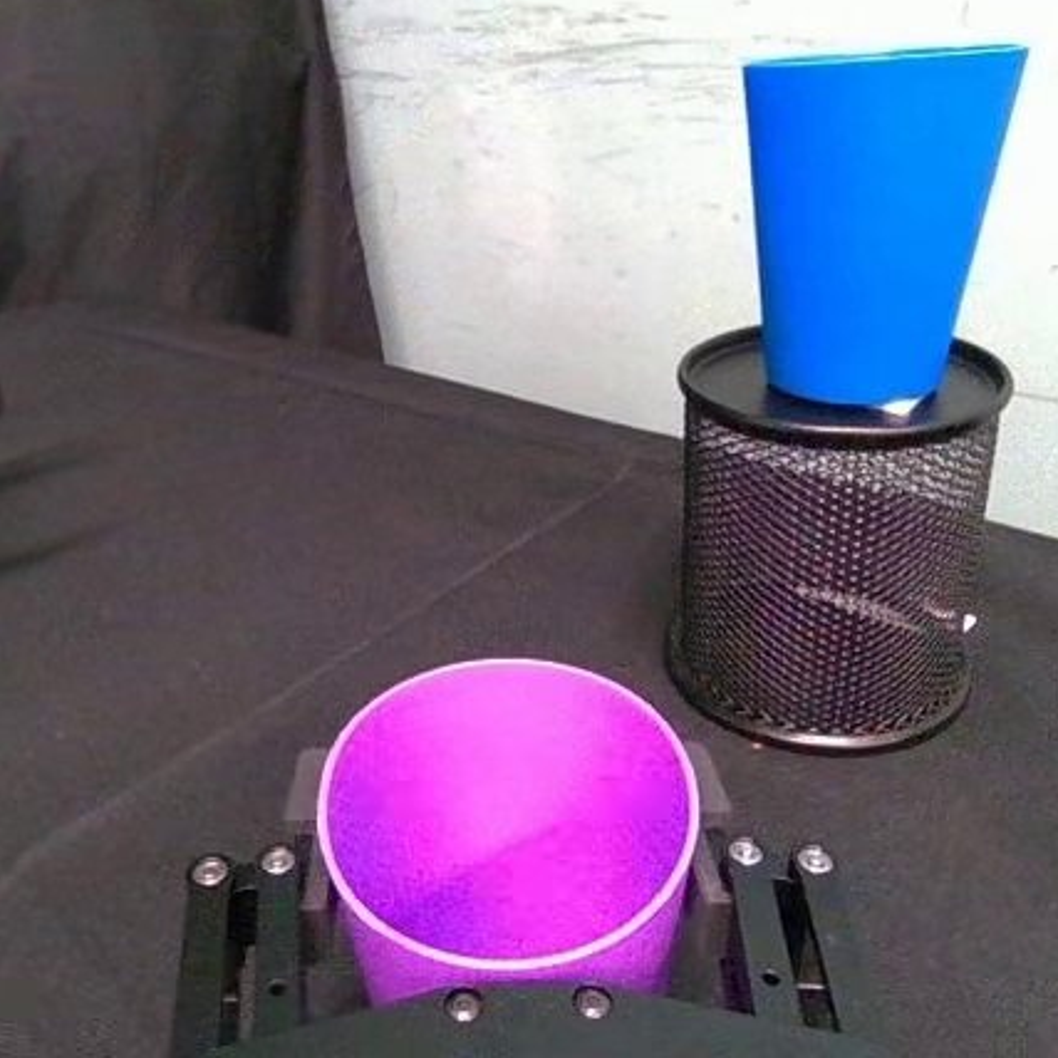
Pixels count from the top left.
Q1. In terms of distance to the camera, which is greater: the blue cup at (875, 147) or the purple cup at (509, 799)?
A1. the blue cup

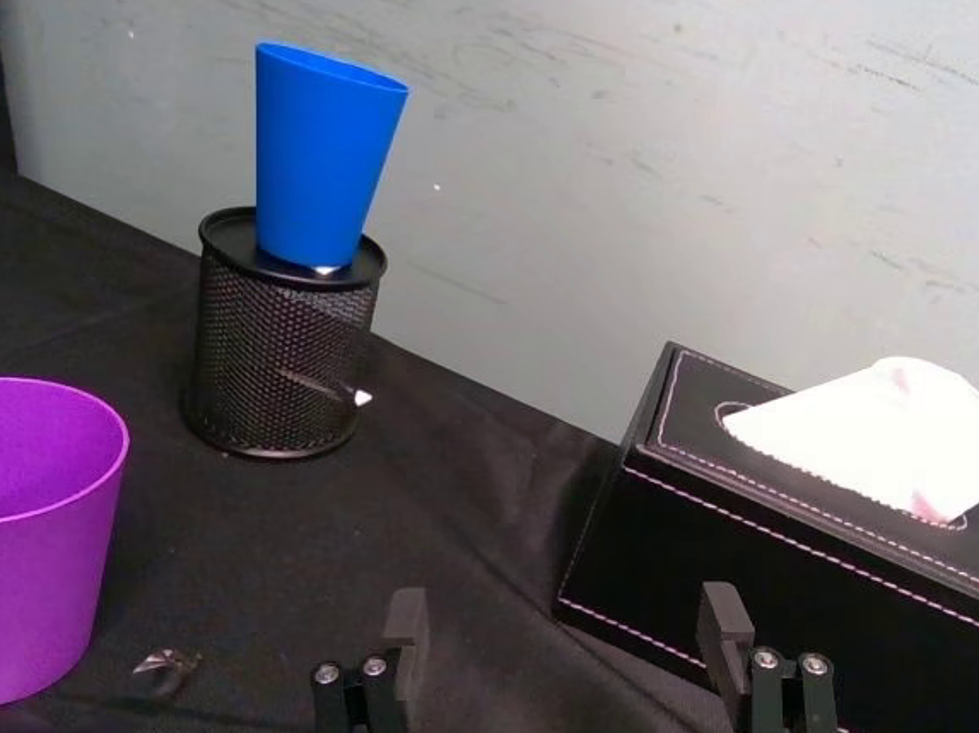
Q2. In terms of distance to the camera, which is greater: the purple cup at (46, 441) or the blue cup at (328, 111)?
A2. the blue cup

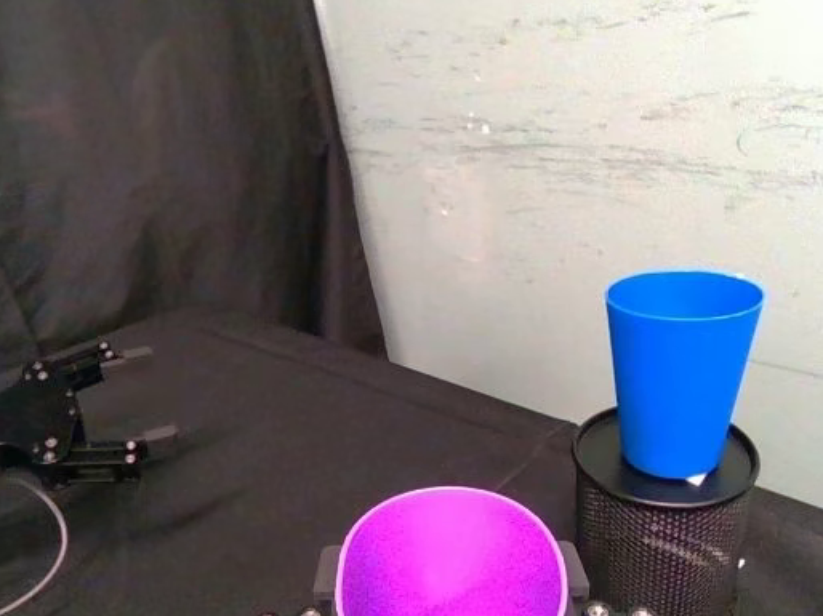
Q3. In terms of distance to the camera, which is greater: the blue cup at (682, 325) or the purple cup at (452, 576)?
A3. the blue cup

